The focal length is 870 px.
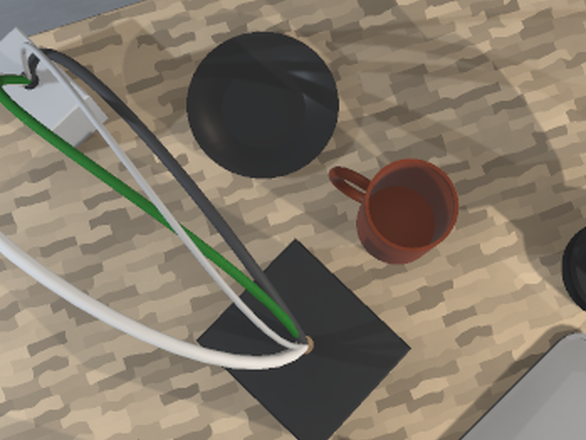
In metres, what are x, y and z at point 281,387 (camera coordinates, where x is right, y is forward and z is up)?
(-0.009, 0.680, -0.131)

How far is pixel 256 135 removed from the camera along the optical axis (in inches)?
31.81

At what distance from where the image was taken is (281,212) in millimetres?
802

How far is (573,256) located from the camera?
760mm

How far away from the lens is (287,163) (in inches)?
31.25

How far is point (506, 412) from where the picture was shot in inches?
30.33

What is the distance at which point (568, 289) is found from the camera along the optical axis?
77.8 cm

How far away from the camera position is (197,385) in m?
0.78

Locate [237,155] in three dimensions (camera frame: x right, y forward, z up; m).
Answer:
(-0.051, 0.798, 0.059)

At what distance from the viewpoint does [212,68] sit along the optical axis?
0.81m

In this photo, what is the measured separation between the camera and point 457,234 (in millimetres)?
797
